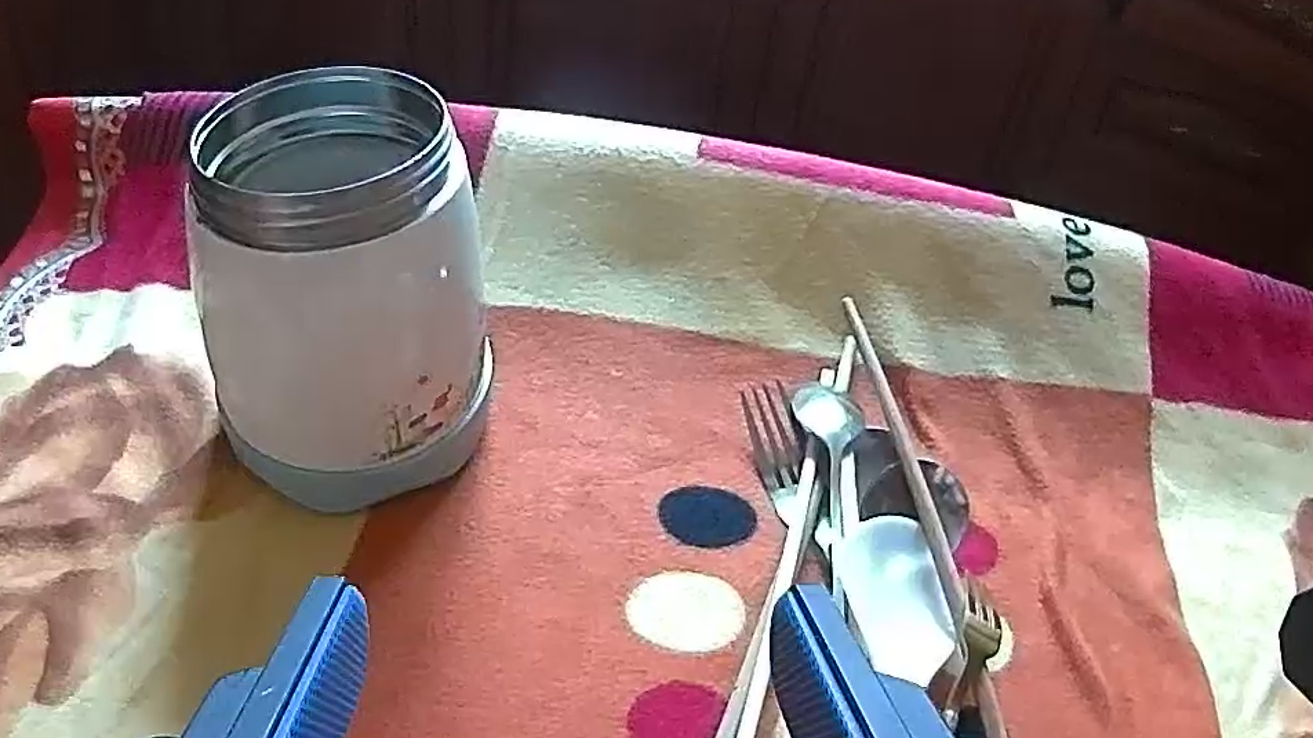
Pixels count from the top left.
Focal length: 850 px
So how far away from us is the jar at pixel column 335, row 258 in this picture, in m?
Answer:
0.228 m
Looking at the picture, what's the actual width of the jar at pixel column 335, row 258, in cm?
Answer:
9.1 cm
